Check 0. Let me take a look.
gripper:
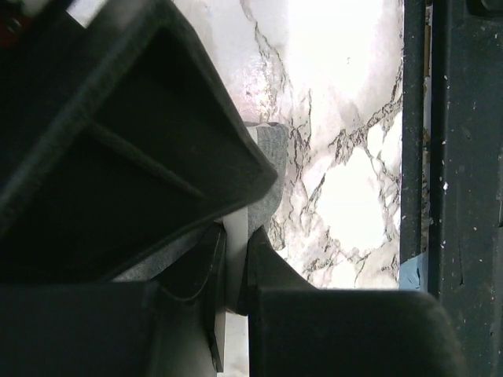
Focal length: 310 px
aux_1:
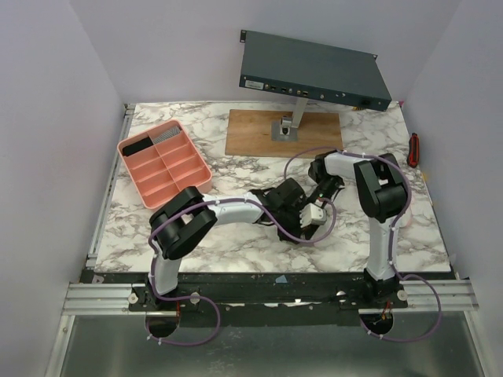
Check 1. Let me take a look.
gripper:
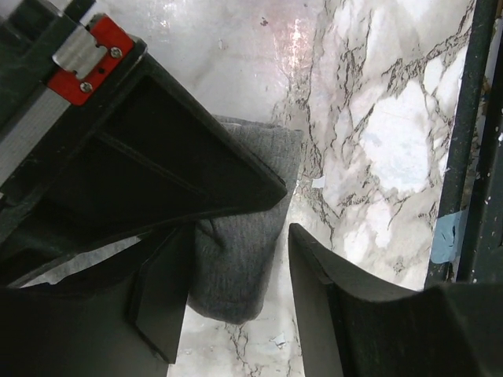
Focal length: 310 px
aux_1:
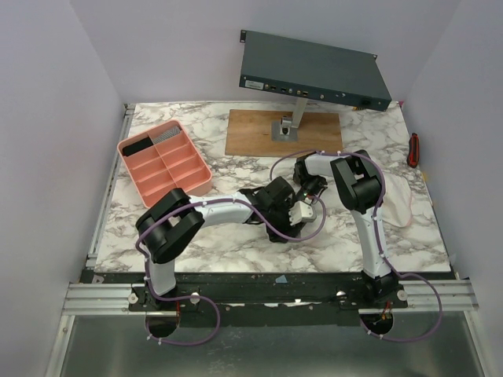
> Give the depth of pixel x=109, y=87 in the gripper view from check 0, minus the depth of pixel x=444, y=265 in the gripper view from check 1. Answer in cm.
-14.9
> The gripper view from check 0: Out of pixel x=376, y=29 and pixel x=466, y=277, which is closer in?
pixel x=376, y=29
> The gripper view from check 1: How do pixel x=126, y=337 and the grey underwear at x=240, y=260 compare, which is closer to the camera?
pixel x=126, y=337
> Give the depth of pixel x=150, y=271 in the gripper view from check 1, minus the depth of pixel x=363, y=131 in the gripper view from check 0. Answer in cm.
-8.0
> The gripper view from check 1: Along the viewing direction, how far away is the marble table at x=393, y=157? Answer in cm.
16.3
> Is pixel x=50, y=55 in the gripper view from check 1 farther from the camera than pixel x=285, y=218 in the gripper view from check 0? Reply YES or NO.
NO
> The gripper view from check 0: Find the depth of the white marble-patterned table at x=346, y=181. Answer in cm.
16.8
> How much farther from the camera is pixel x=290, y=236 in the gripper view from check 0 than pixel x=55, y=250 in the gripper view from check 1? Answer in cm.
7.2
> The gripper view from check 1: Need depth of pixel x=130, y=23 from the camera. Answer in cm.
13.4
